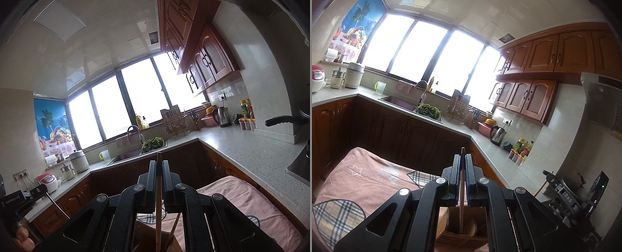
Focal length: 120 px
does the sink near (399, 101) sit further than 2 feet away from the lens Yep.
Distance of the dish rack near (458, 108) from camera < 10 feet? Yep.
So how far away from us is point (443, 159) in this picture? 4.5 feet.
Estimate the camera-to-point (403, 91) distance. 5.0 feet.
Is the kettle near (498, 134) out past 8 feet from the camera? Nope.
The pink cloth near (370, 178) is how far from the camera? 1.0 feet.
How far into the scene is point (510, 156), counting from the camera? 3.8 feet.
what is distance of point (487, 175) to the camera 2.8 feet.
